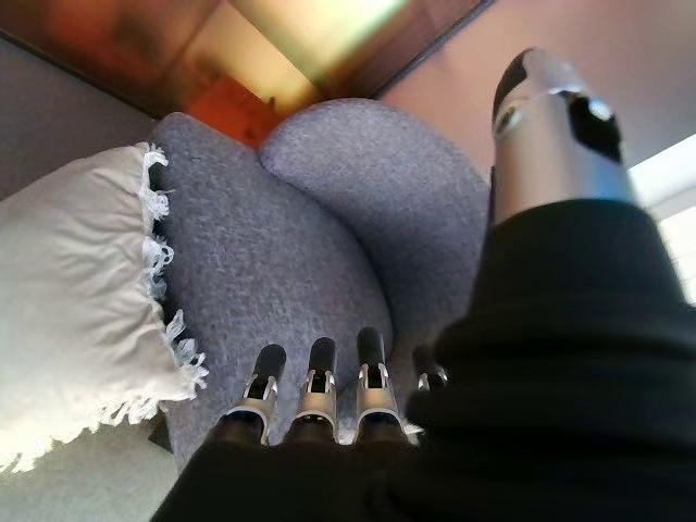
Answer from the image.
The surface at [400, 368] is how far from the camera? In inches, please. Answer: 24.4
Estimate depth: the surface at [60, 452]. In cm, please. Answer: 51.9
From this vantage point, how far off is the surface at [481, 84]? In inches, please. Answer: 39.4
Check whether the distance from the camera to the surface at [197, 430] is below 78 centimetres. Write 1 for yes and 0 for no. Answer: 1
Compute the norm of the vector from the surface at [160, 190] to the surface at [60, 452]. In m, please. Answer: 0.441
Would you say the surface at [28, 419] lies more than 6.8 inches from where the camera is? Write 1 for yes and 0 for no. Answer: 1
